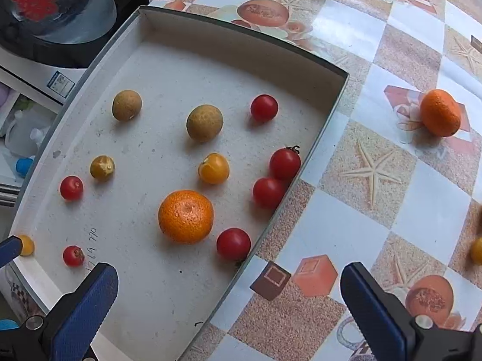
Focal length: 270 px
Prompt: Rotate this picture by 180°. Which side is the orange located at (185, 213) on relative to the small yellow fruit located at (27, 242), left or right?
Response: Left.

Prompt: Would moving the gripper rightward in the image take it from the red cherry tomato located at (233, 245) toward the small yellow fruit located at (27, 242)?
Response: No.

